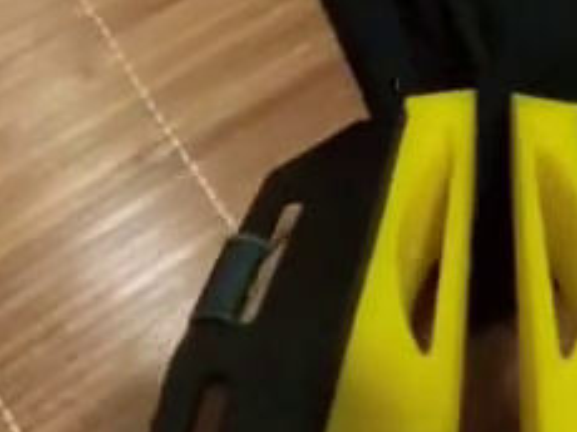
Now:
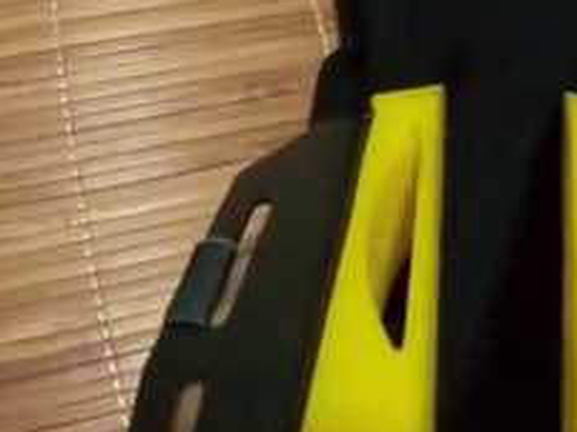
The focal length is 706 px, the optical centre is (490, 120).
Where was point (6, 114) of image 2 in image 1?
out of view
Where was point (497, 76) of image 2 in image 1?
out of view
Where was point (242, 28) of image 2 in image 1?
out of view
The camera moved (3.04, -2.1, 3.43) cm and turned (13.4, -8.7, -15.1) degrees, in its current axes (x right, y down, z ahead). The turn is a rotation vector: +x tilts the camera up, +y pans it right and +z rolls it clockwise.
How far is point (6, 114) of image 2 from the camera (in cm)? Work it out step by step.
Same point in image 1: out of view, so can't triangulate
Estimated depth ≈ 16.1 cm
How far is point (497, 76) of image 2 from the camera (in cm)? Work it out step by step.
Same point in image 1: out of view, so can't triangulate
Estimated depth ≈ 21.0 cm
